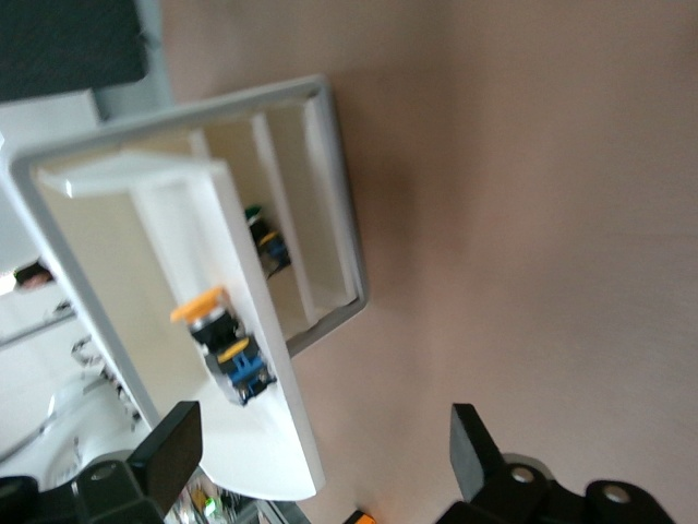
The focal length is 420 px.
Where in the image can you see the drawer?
[272,438]

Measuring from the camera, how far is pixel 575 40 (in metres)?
0.264

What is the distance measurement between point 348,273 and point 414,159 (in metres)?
0.182

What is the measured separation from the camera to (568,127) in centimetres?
28.8

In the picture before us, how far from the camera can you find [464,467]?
0.131 m

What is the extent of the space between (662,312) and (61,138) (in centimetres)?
44.3

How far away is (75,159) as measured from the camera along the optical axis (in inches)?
12.27

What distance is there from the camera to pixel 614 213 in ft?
0.946

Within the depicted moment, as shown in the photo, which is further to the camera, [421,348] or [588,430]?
[421,348]

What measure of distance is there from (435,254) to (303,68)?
251 millimetres

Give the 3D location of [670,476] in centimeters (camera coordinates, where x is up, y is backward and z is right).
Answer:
(-16.8, -33.7, 25.5)

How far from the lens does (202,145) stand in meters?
0.369

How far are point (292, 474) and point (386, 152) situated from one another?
0.309 meters

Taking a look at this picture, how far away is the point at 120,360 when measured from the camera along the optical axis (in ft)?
1.184

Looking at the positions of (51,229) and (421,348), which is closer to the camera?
(51,229)

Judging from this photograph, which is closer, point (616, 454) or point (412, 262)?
point (616, 454)

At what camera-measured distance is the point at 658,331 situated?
0.298 metres

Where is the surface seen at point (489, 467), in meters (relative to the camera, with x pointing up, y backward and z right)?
(-0.054, -0.113, 0.037)
